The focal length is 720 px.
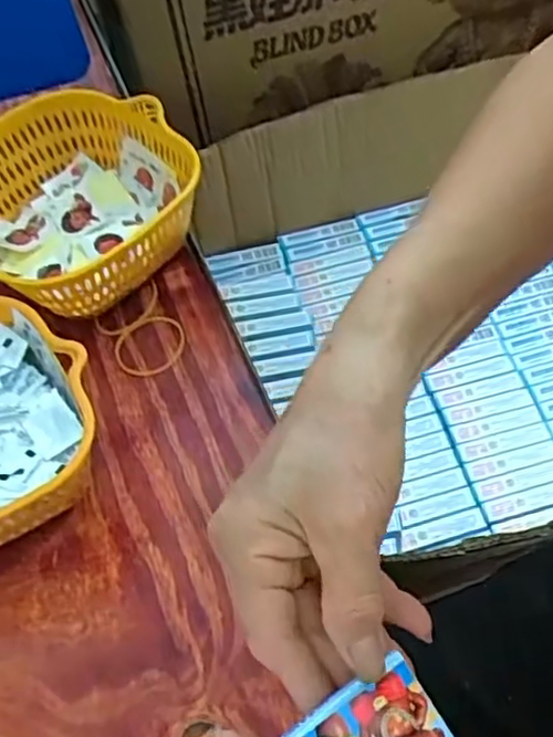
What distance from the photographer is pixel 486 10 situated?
79.2 centimetres

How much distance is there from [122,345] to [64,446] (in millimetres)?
114

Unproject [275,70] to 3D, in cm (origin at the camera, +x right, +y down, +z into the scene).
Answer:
(0.3, -28.5, 75.1)

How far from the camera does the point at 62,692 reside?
347 mm

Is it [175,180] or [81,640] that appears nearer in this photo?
[81,640]

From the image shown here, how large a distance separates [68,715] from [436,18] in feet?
2.415

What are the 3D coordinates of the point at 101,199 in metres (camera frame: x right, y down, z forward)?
(-0.114, -0.109, 0.514)

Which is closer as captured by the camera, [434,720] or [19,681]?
[434,720]

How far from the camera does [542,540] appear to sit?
18.74 inches

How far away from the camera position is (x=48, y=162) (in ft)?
1.746

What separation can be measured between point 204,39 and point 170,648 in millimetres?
564

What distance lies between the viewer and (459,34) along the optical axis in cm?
80.3

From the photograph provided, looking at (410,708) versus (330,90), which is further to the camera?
(330,90)

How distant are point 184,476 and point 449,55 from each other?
24.51 inches

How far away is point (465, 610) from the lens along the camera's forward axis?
1.575 ft

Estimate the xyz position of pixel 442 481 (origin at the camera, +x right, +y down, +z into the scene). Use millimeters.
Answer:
(152, 103, 641)

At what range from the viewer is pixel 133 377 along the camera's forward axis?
45.7 centimetres

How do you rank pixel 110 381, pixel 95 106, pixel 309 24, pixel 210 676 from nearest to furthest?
pixel 210 676
pixel 110 381
pixel 95 106
pixel 309 24

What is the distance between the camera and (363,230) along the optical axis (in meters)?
0.834

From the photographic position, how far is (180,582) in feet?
1.222

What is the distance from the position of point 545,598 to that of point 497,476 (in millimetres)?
171

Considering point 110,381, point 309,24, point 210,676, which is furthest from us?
point 309,24

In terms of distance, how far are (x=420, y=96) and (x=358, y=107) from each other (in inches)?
2.93
